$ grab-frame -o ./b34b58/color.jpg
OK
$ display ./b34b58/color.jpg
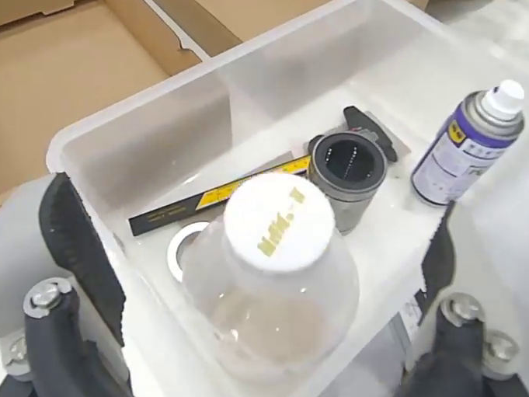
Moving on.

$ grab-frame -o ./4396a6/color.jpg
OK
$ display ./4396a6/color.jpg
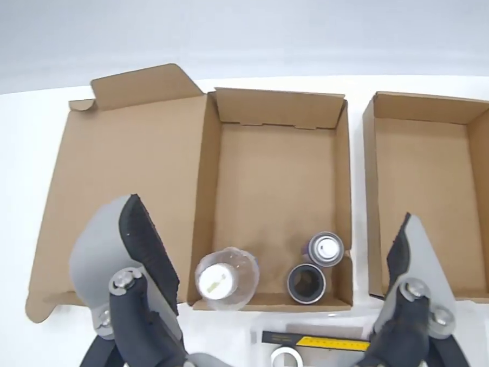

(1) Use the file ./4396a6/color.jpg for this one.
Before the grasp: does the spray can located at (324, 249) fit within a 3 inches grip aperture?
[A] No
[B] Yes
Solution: B
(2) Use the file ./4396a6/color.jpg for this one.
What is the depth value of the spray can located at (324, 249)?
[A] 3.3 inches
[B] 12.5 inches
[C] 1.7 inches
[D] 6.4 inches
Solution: B
